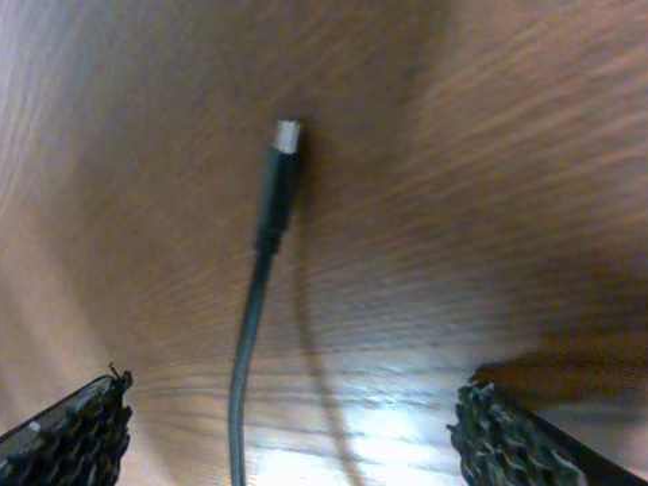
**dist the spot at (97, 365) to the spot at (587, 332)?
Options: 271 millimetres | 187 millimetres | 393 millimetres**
271 millimetres

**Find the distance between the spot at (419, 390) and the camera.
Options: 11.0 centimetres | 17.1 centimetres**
11.0 centimetres

